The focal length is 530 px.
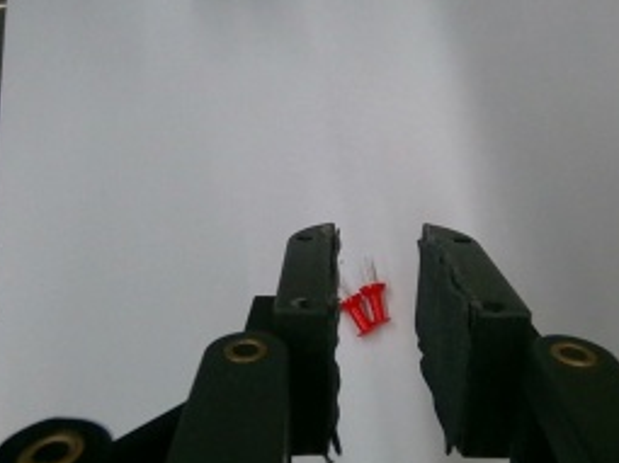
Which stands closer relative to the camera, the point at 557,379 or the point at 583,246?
the point at 557,379

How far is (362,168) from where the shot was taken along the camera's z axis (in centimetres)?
19.9

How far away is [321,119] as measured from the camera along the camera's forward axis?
209 mm

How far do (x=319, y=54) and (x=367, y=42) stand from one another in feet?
0.069

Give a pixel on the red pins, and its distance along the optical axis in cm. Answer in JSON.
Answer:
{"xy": [367, 304], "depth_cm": 17.8}

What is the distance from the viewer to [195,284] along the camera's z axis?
0.190 meters

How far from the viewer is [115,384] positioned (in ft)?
0.593

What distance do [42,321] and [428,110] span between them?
16.4 cm

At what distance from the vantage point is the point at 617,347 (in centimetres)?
16.6

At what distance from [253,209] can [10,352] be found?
0.326 feet

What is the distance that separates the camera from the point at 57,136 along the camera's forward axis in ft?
0.721

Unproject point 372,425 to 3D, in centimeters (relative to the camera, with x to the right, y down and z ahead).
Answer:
(2.0, 6.1, 16.6)

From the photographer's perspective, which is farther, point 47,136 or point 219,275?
point 47,136

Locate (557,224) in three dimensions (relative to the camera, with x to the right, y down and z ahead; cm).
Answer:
(8.7, -0.3, 18.2)

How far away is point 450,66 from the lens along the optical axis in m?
0.211

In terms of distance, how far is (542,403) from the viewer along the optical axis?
0.064m

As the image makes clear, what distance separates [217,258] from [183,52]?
97 millimetres
